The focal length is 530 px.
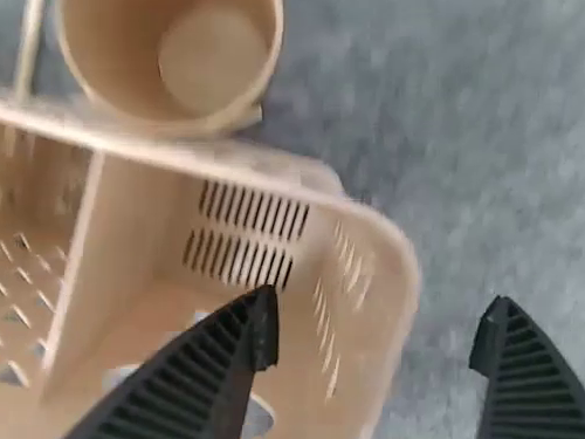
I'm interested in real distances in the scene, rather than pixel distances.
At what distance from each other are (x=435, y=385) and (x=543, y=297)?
0.07 meters

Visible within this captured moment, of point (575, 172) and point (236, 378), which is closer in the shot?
point (236, 378)

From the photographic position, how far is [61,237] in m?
0.27

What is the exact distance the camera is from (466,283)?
263 millimetres

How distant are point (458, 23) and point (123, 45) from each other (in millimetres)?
154

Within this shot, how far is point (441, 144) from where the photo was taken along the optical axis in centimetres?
25.8

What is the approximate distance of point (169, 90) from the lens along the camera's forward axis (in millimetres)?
260

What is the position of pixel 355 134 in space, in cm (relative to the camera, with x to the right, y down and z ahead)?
(3.1, -4.2, 25.9)

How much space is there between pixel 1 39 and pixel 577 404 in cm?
28.4

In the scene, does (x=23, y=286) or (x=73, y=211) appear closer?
(x=23, y=286)

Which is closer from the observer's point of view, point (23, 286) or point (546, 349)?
point (546, 349)

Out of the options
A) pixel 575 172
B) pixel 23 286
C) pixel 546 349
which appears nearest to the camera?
pixel 546 349

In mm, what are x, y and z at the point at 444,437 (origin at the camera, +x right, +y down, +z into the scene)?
(79, 114, 273)

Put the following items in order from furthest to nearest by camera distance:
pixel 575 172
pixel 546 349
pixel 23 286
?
pixel 575 172
pixel 23 286
pixel 546 349

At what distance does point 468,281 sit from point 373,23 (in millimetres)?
136

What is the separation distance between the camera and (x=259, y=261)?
0.27 metres

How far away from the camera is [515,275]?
0.859 ft

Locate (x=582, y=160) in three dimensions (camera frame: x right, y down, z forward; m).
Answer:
(0.143, -0.029, 0.255)

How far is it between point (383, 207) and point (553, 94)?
100mm

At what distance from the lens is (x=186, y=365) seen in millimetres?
102

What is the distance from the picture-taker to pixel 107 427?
0.286 ft

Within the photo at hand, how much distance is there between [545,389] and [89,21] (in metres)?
0.19

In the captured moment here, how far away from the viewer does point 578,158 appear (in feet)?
0.84
